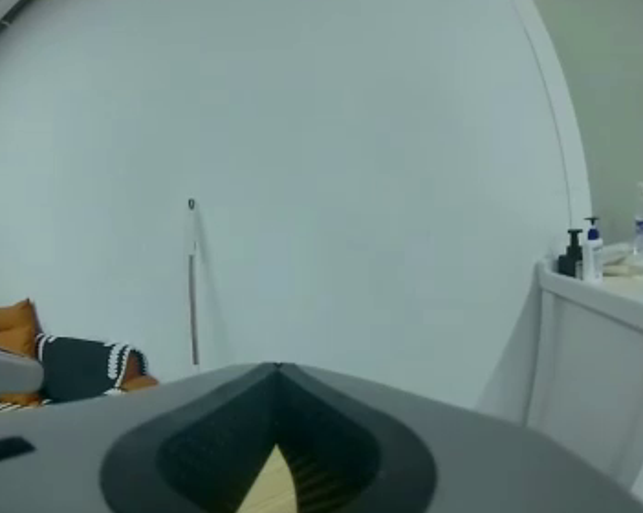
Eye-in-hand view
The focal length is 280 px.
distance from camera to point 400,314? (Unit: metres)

The camera is 0.774 metres from point 400,314.

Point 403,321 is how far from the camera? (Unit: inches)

Depth: 30.5 inches.

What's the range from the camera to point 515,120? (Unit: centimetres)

Roughly 67.2 centimetres.

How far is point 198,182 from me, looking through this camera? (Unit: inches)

30.6 inches from the camera.

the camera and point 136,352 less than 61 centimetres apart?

No

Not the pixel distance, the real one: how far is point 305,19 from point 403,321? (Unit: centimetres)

Best guess: 95.5 centimetres.

